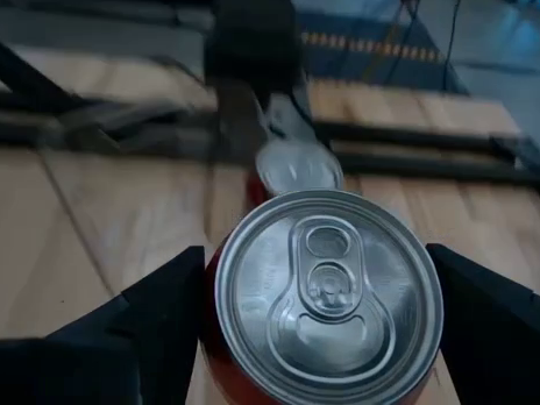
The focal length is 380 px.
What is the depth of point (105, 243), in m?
0.332
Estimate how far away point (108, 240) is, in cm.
33.4
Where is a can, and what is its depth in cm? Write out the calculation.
Position in the image: (327, 300)
Opposite edges: (213, 296), (441, 296)
Size in the image = 441 − 213 = 228 px
Real size ≈ 5.2 cm
Depth = focal length × real size ÷ size in the image = 380 × 5.2 ÷ 228 = 8.7 cm
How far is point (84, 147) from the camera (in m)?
0.399
